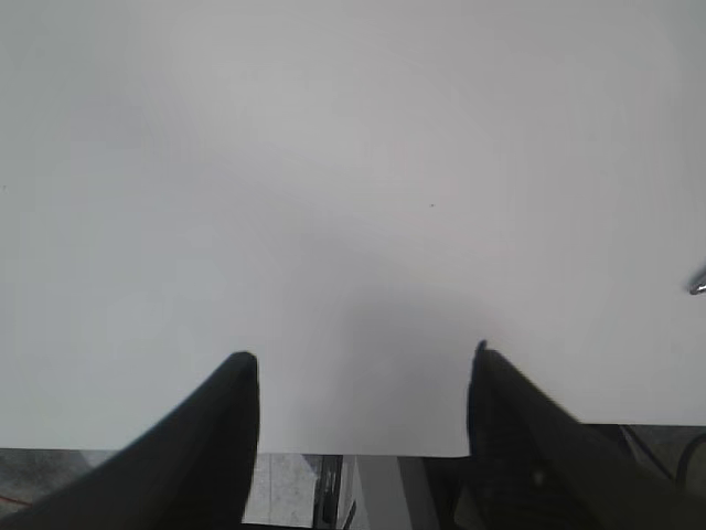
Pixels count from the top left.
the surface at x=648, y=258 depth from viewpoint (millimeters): 333
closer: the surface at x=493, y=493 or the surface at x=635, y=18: surface at x=493, y=493
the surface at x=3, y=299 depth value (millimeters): 325
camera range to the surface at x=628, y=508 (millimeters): 64
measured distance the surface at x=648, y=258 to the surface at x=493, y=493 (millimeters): 279
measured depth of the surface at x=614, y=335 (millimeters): 338
